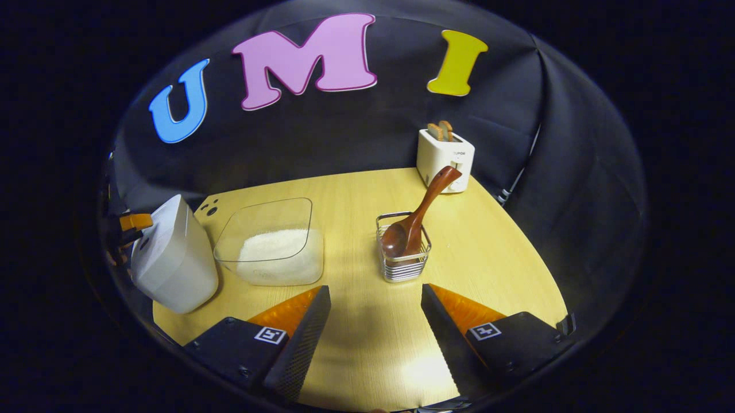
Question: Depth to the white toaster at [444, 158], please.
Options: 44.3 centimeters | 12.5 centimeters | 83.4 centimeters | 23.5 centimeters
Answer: 44.3 centimeters

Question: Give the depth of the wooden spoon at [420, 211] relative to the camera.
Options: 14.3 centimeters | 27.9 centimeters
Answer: 27.9 centimeters

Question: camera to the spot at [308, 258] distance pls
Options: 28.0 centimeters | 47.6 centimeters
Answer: 28.0 centimeters

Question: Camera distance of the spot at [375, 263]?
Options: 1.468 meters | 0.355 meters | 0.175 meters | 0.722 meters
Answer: 0.355 meters

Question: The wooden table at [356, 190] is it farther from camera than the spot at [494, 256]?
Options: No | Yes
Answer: Yes

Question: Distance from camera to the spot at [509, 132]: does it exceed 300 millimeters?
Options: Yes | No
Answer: Yes

